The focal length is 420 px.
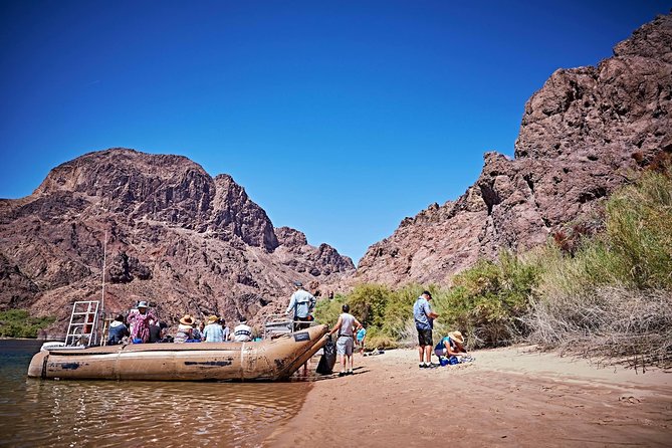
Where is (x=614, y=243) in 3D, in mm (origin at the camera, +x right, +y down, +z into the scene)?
(5628, 396, 8453)

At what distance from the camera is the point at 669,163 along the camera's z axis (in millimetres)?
12008

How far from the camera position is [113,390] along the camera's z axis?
878 cm

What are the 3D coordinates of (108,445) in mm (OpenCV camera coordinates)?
(-2478, 2418, 4562)

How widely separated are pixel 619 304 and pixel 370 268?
47871mm

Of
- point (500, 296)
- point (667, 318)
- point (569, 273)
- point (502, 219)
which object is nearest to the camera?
point (667, 318)

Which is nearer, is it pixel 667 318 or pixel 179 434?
pixel 179 434

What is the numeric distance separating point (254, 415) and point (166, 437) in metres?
1.42

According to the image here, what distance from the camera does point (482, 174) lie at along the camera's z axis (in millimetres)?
26516

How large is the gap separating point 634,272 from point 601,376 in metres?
2.63

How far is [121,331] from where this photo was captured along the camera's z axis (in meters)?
12.1

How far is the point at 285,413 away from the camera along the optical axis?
6.07 m

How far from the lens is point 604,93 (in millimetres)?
21422

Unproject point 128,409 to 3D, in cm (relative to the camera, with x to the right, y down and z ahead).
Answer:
(-327, 291, 657)

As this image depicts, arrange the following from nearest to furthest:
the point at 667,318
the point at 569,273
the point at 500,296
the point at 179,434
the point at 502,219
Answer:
the point at 179,434, the point at 667,318, the point at 569,273, the point at 500,296, the point at 502,219

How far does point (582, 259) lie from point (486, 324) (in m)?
4.00

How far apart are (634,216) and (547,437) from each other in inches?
272

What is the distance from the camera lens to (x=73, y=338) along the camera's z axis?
1258 centimetres

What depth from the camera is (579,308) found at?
881 cm

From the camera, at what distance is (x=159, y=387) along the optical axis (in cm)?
913

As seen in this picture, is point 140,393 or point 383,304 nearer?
point 140,393

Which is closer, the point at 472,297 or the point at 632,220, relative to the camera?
the point at 632,220

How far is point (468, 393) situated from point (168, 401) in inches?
199
